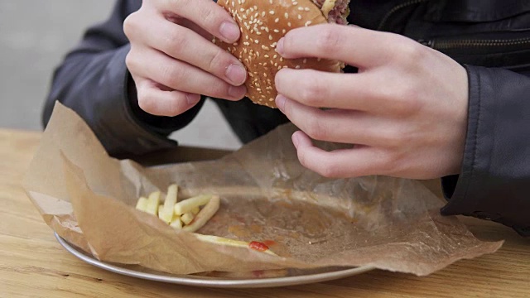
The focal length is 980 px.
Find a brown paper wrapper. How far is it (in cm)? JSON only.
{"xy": [243, 209], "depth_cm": 80.0}
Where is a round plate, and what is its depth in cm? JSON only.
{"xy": [221, 280], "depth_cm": 64.4}
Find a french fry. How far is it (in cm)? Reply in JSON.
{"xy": [231, 242], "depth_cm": 68.3}
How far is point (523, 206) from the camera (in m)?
0.68
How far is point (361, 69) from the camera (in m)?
0.62
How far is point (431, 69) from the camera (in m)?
0.62
